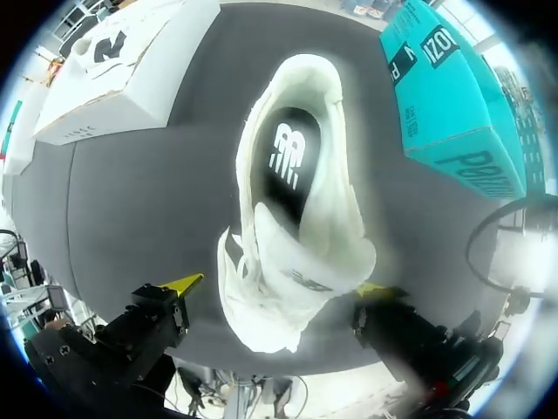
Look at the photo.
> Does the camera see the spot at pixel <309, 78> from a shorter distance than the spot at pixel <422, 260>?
yep
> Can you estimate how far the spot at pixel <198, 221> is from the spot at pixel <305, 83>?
18.2 centimeters
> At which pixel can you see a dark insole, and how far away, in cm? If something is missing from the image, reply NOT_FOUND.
<284, 161>, 16.4 centimeters
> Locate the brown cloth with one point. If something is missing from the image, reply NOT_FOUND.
NOT_FOUND
